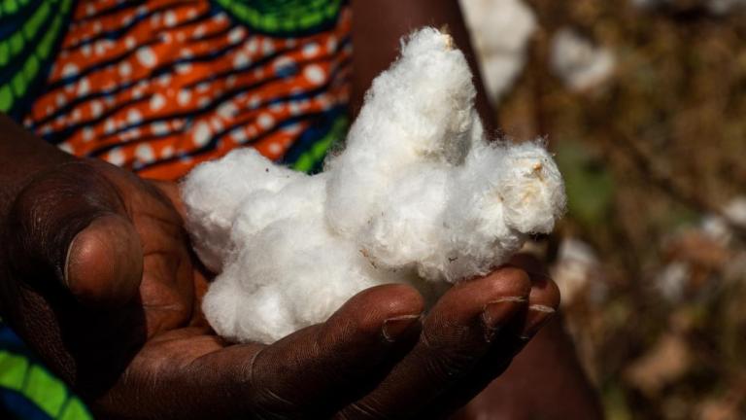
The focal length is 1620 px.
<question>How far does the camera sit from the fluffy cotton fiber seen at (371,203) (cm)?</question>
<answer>40.9 cm</answer>
